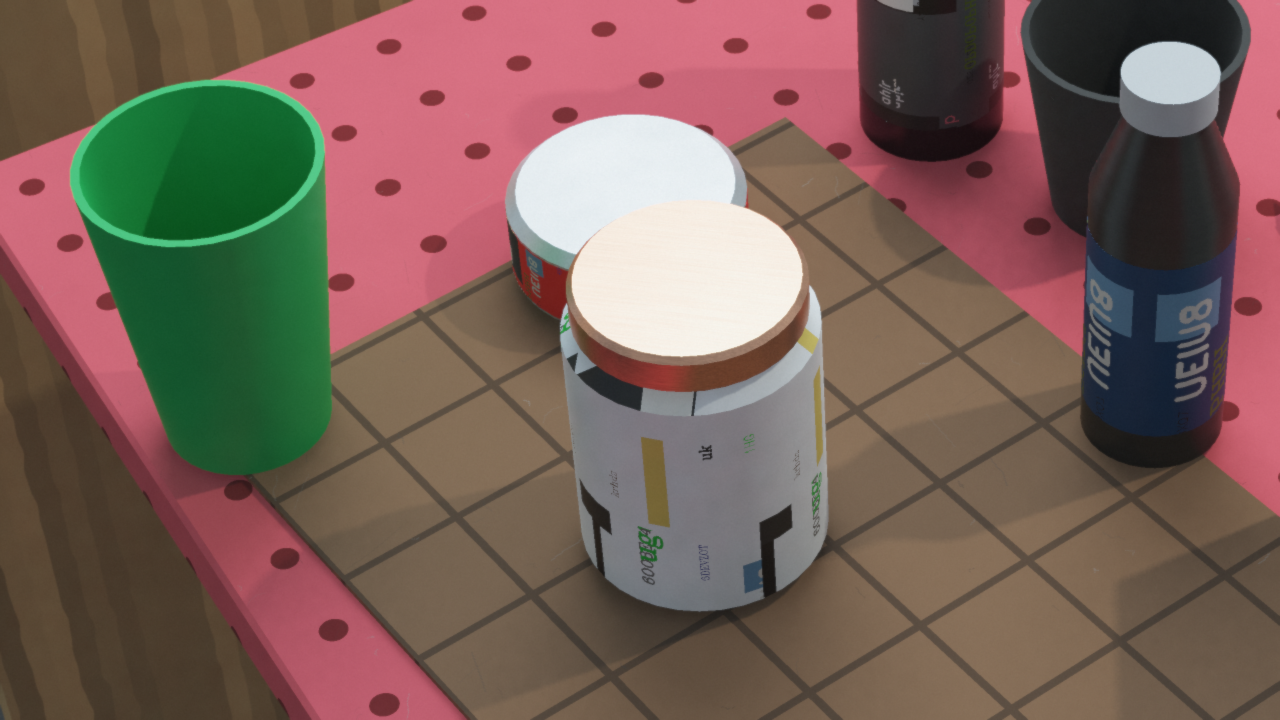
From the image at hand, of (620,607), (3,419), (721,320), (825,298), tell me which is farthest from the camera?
(3,419)

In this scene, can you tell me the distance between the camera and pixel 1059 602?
1082 millimetres

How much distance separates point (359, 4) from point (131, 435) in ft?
1.381

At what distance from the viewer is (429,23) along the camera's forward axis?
52.05 inches

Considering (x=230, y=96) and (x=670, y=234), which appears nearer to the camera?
(x=670, y=234)

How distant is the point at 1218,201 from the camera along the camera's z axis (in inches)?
41.40

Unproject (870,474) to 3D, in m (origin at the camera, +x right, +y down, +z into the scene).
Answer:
(0.076, 0.038, 1.128)

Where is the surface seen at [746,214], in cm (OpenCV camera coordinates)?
(3.3, -4.5, 105.5)

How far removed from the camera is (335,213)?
1244mm

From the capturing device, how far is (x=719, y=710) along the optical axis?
3.475ft

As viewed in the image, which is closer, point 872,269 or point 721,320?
point 721,320

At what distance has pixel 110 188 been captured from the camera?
3.654 feet

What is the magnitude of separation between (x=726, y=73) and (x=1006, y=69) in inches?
4.15

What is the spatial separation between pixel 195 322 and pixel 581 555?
0.480 ft

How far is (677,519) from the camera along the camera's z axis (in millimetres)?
1053

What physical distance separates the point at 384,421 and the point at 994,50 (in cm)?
25.9

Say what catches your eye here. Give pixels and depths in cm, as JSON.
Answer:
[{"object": "jar", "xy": [696, 405], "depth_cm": 102.1}]

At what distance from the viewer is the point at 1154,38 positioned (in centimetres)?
121.2
